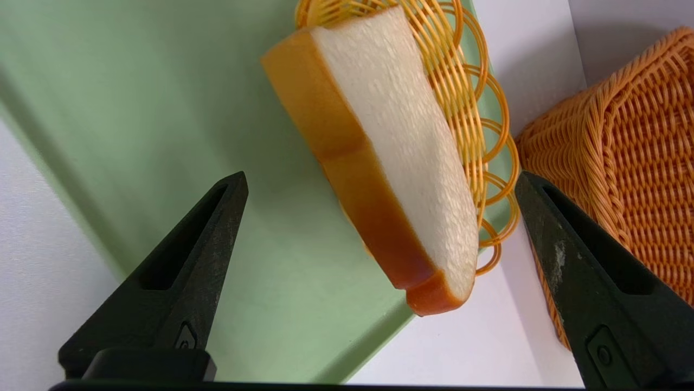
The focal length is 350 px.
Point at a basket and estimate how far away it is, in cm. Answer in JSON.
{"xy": [451, 74], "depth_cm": 20.4}
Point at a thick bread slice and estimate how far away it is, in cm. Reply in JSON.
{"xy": [345, 69], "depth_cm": 11.2}
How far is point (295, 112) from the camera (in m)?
0.114
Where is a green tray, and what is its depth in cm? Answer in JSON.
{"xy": [143, 113], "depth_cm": 15.6}
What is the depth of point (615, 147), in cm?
34.7
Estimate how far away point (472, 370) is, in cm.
28.1
